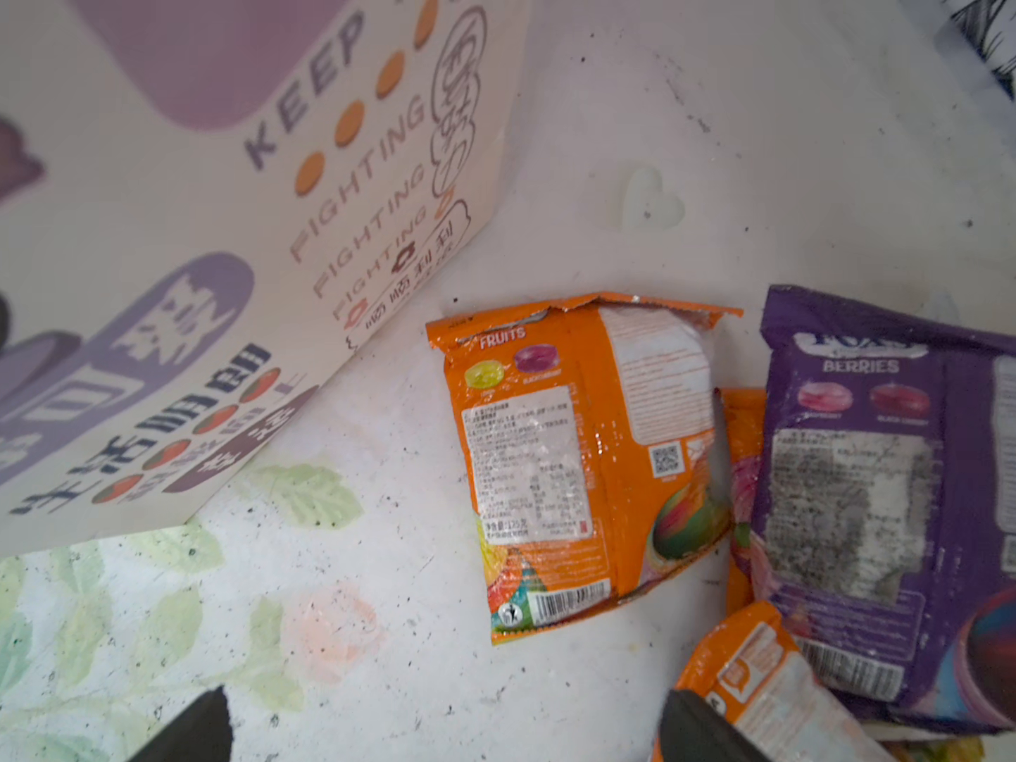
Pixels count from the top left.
| the orange packet at <579, 382> camera depth (mm) | 193 |
| the purple packet at <945, 517> camera depth (mm) | 170 |
| the orange packet at <579, 382>_width (mm) | 101 |
| spatial distance the orange packet at <579, 382> to the purple packet at <945, 517> (mm) | 136 |
